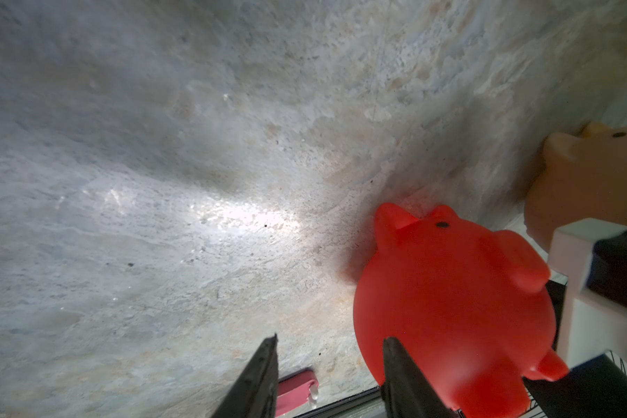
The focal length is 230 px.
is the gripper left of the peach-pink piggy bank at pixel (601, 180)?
Yes.

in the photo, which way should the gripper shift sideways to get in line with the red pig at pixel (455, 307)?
right

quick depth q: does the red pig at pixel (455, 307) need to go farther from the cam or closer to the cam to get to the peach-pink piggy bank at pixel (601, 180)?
farther

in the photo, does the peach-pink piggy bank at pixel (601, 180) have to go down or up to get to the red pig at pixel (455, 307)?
down

